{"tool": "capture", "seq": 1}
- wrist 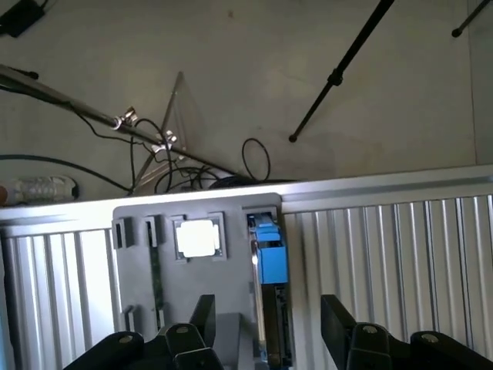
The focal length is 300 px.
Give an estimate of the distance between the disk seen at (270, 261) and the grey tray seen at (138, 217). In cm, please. 21.4
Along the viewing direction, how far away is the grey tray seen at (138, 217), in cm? 37.1
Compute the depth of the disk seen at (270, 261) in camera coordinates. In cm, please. 21.9
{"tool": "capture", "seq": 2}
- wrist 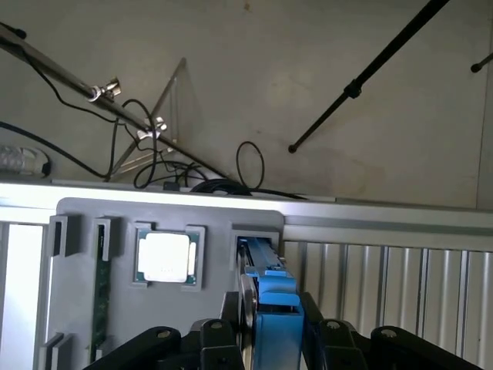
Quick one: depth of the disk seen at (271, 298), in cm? 11.3
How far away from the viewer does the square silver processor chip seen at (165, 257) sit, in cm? 26.1
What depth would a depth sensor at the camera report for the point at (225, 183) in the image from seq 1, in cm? 112.6
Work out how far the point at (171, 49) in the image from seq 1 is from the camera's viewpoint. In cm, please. 122.5
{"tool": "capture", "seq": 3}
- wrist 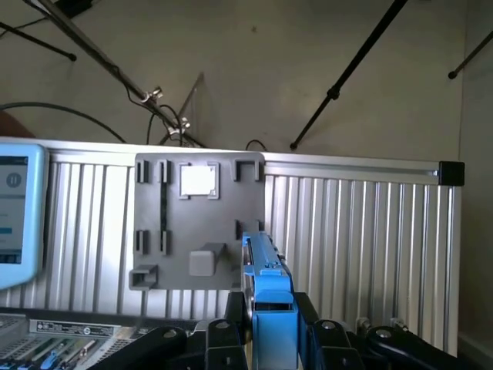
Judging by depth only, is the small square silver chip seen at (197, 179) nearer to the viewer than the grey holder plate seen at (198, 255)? no
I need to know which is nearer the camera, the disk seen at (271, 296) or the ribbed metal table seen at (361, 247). disk
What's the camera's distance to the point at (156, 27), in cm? 137.9
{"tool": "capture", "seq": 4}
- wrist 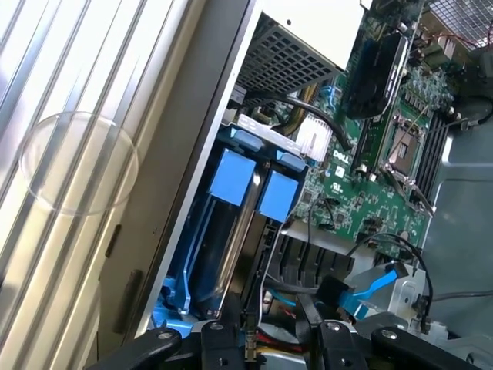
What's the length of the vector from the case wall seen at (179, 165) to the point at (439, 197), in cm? 44.2
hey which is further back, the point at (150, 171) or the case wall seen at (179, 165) point at (150, 171)
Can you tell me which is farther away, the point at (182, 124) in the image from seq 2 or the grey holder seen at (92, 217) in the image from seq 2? point at (182, 124) in the image from seq 2
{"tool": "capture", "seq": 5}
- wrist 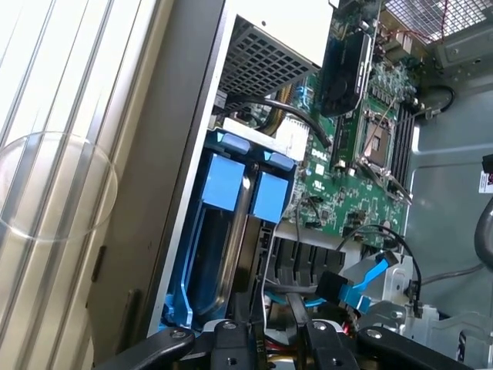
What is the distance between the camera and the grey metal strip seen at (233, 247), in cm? 17.1
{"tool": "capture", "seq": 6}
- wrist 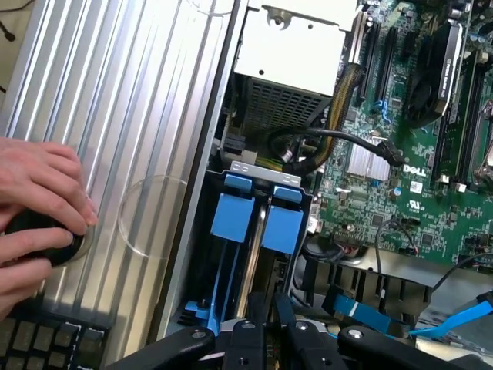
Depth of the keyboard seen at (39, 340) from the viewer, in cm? 29.1
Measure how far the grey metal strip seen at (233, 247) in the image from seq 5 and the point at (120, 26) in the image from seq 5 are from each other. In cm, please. 25.0
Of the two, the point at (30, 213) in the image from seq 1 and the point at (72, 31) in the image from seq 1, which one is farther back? point at (72, 31) in the image from seq 1
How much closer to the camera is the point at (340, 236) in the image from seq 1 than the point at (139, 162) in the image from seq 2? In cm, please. 64.6
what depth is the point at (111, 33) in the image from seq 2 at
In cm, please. 112.3
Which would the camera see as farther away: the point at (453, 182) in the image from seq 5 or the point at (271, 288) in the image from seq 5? point at (453, 182) in the image from seq 5
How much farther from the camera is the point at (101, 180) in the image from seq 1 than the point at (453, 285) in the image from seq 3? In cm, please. 74.3
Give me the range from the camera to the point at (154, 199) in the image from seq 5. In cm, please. 15.8
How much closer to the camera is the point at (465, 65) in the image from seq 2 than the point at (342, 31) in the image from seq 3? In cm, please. 20.1
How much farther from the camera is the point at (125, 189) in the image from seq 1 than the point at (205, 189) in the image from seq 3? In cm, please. 74.1
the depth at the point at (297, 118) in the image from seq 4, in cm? 25.6
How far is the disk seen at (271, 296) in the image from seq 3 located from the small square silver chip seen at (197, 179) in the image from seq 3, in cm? 36.6
